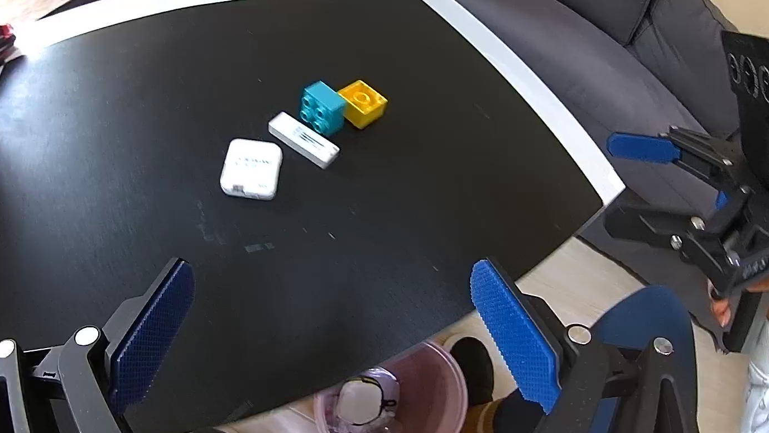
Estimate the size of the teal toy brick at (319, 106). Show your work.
Real size ≈ 4.1 cm
Edge pixels: (303, 94), (343, 124)
Size in the image = sqrt((343 - 303)^2 + (124 - 94)^2) = 50 px
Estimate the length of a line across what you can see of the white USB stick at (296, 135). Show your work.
Real size ≈ 6.1 cm
Edge pixels: (272, 119), (333, 159)
Size in the image = sqrt((333 - 272)^2 + (159 - 119)^2) = 73 px
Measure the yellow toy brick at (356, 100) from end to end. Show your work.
Real size ≈ 4.0 cm
Edge pixels: (342, 88), (377, 118)
Size in the image = sqrt((377 - 342)^2 + (118 - 88)^2) = 46 px
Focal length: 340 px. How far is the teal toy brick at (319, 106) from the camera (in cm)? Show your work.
Distance = focal length * real size / size in the image = 340 * 4.1 / 50 = 27.9 cm
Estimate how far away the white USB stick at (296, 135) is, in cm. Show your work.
Distance = focal length * real size / size in the image = 340 * 6.1 / 73 = 28.4 cm
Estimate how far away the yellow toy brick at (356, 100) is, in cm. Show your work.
Distance = focal length * real size / size in the image = 340 * 4.0 / 46 = 29.6 cm
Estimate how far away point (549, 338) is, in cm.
6.4
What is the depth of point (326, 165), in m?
0.268
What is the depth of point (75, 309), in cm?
16.6
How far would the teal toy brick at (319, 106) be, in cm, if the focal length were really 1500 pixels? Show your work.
Distance = focal length * real size / size in the image = 1500 * 4.1 / 50 = 123.0 cm
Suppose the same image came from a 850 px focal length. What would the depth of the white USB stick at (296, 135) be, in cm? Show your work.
Distance = focal length * real size / size in the image = 850 * 6.1 / 73 = 71.0 cm
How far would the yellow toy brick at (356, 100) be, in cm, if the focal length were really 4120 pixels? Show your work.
Distance = focal length * real size / size in the image = 4120 * 4.0 / 46 = 358.3 cm
